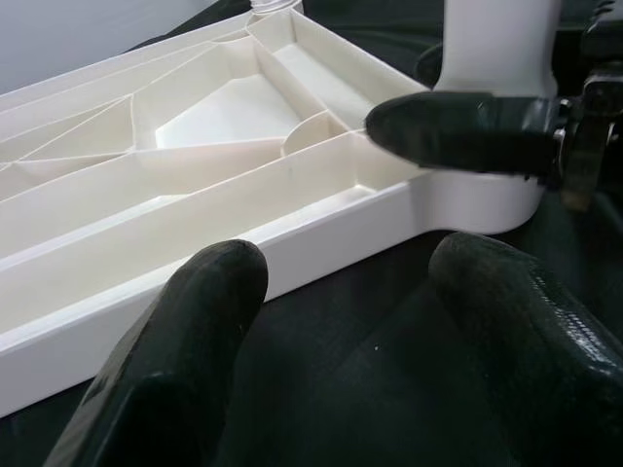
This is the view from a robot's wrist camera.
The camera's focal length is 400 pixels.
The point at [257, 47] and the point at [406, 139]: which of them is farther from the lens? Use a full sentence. Given the point at [257, 47] and the point at [406, 139], the farther one from the lens is the point at [257, 47].
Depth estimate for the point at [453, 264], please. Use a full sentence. The estimated depth of the point at [453, 264] from the camera is 0.089 m.
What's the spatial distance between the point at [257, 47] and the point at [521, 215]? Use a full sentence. The distance of the point at [257, 47] from the point at [521, 215] is about 0.250 m.
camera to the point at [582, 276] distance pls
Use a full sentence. The estimated depth of the point at [582, 276] from the camera is 0.164 m.
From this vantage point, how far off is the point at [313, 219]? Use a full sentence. The distance from the camera to the point at [313, 219] is 0.163 m.
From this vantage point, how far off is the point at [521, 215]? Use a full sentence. The z-distance from the camera to the point at [521, 215] is 0.179 m.
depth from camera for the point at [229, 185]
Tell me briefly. The point at [229, 185] is at a depth of 0.187 m.
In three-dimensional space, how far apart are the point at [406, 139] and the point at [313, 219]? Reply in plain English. Straight-line distance, the point at [406, 139] to the point at [313, 219]: 0.048 m.
